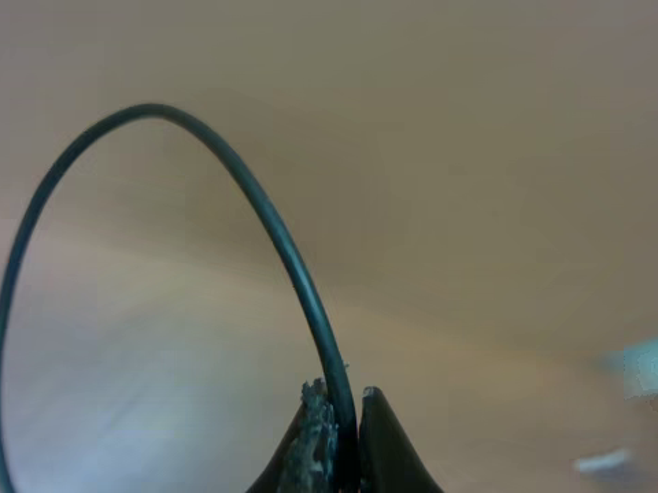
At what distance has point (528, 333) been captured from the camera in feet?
1.596

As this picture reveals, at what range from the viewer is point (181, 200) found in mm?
339

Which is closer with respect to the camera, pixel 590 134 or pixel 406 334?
pixel 590 134

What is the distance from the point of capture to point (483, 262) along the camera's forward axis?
0.386 meters

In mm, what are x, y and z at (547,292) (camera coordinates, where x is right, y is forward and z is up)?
(215, 423, -45)

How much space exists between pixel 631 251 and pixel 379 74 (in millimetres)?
277

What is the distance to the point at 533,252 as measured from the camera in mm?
371

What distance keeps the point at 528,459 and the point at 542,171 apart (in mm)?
274

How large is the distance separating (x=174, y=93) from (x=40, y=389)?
0.202 meters

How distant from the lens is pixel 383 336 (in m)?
0.408

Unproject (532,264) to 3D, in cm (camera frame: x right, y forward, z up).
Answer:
(18.2, 38.6, -1.7)

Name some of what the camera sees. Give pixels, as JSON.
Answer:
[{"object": "thin black cable", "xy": [198, 126]}]

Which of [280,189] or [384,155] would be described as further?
[280,189]

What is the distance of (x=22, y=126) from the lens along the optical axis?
0.290m

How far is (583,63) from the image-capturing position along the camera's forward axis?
0.230 meters

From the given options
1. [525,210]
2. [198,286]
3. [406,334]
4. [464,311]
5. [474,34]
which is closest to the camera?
[474,34]

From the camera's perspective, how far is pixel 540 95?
0.810 feet

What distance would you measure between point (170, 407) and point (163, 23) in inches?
9.41
